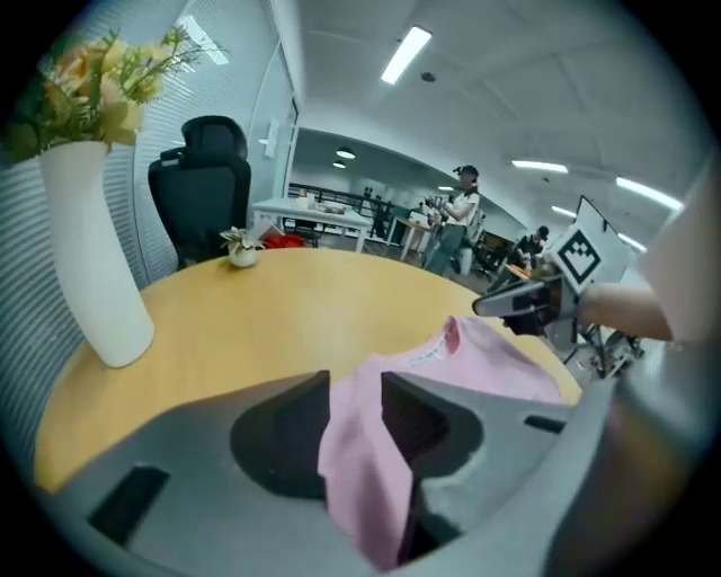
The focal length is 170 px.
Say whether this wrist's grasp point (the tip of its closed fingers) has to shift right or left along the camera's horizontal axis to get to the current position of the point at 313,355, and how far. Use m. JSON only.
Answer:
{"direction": "left", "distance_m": 0.063}

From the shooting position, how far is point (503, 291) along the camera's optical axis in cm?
19.2

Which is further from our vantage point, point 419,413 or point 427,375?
point 427,375

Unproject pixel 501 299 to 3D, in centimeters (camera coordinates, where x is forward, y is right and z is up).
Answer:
(18.8, 19.5, -1.5)

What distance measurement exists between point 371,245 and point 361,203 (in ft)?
3.71

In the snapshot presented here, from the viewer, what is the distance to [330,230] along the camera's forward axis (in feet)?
11.83

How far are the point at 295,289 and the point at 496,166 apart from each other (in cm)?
546.1

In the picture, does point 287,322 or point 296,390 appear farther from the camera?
point 287,322

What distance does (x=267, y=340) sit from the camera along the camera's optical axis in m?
0.20

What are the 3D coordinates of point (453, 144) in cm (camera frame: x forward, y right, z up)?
(278.0, 212.3, 317.2)

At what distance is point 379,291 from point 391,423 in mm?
319

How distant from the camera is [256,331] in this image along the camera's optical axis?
8.33 inches

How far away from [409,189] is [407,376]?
196.32 inches

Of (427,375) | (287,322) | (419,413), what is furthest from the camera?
(287,322)

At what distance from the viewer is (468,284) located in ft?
10.07

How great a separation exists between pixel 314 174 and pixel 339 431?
14.865 ft

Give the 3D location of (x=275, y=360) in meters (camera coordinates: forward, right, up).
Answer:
(0.184, -0.098, -0.086)

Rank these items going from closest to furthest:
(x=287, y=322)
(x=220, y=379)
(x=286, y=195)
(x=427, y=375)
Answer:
(x=220, y=379), (x=427, y=375), (x=287, y=322), (x=286, y=195)

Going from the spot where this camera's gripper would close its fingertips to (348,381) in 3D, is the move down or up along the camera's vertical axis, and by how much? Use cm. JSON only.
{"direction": "down", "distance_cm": 4.4}

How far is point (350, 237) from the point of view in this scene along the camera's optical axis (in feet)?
12.47

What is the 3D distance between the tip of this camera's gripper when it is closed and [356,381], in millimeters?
72

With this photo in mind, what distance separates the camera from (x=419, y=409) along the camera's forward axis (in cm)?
6.3

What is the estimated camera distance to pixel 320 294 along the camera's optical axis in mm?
328

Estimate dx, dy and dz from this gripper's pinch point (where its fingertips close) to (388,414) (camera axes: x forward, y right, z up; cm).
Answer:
(-2.0, 1.1, -2.4)

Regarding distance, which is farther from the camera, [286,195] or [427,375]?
[286,195]

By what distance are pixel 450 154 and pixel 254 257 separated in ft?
14.87

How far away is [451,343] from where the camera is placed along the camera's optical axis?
270 mm
